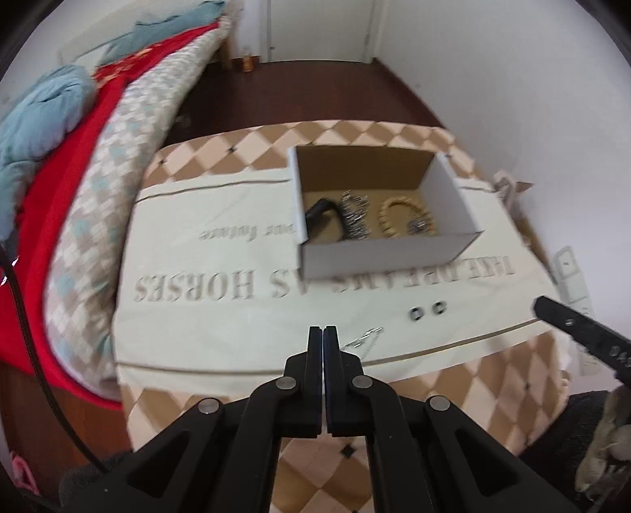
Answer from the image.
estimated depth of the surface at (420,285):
26 centimetres
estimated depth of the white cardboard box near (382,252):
22 centimetres
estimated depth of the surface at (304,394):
7 centimetres
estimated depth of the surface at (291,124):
37 centimetres
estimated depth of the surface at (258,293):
24 centimetres
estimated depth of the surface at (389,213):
30 centimetres
